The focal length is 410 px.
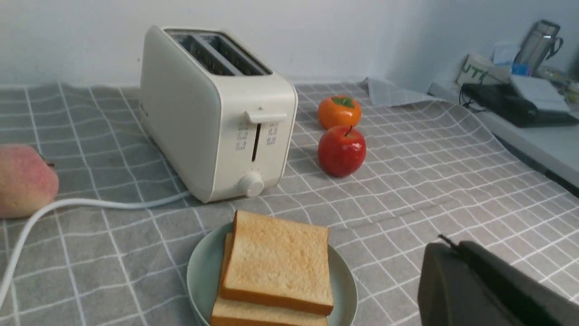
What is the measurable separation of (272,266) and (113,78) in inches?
19.59

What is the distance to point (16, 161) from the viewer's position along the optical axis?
15.74 inches

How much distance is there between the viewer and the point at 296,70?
93.0 cm

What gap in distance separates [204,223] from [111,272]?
11.3 cm

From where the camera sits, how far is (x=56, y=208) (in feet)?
1.45

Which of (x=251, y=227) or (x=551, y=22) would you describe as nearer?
(x=251, y=227)

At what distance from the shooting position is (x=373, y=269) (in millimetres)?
484

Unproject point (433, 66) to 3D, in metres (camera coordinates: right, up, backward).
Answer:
(0.397, 0.287, -1.156)

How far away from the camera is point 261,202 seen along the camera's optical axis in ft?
1.75

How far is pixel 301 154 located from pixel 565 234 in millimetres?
462

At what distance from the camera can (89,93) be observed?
650 millimetres

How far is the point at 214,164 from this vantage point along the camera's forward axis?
465 millimetres

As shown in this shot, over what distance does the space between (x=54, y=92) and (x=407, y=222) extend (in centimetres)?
56.0

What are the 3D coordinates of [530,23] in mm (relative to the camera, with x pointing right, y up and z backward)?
(705, 428, -1216)

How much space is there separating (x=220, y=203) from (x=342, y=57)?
58.8cm

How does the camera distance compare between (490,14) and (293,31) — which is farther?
(490,14)

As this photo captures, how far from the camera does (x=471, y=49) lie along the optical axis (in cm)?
118.0

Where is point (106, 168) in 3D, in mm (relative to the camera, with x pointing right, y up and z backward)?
(-231, 0, -512)

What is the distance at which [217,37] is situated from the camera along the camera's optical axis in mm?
545

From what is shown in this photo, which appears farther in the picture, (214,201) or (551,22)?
(551,22)

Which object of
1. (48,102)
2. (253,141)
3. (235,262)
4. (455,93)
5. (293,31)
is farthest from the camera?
(455,93)

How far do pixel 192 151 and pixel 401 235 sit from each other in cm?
29.6

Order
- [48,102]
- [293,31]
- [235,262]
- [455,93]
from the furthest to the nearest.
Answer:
[455,93]
[293,31]
[48,102]
[235,262]
